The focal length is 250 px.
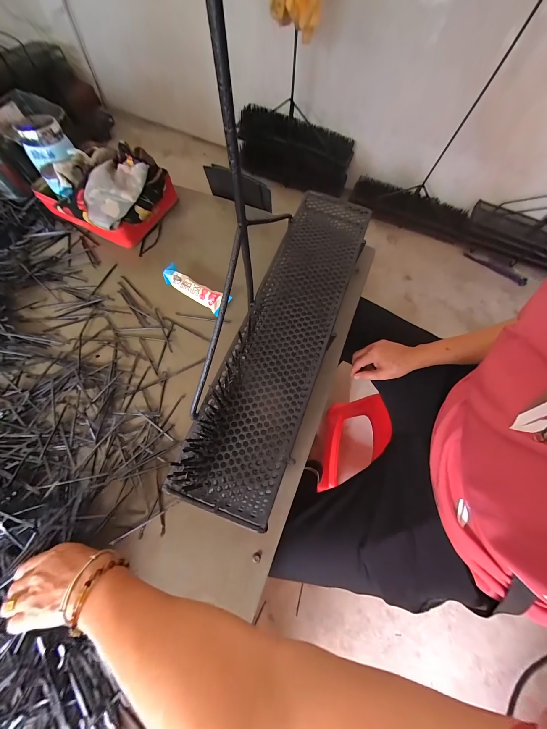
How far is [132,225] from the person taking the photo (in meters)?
0.524

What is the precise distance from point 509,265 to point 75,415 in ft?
6.658

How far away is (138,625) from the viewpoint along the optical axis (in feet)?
0.663

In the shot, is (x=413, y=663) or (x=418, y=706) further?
(x=413, y=663)

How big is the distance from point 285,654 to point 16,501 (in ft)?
1.375

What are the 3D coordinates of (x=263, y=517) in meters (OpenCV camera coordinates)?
(-0.013, 0.196, 0.318)

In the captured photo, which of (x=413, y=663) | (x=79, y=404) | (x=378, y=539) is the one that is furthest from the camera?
(x=413, y=663)

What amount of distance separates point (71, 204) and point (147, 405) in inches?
16.48

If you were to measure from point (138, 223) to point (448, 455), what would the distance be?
0.704m

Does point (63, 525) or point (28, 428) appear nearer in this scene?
point (63, 525)

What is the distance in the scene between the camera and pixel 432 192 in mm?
1315

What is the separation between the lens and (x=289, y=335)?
410 mm

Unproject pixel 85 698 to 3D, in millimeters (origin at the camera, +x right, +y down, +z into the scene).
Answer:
(-228, 404, 300)

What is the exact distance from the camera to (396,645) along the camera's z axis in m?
0.765

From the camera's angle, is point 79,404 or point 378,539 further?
point 79,404

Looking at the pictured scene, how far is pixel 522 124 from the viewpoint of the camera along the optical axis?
108.0 cm

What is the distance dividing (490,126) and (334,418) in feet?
4.618

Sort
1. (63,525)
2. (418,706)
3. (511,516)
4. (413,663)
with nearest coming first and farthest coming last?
(418,706) → (511,516) → (63,525) → (413,663)

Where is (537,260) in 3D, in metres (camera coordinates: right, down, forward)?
(1.380, -0.545, 1.294)

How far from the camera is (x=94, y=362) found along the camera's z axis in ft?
1.504

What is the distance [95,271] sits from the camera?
534 millimetres

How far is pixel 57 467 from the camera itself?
1.272 ft

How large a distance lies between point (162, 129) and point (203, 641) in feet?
8.164
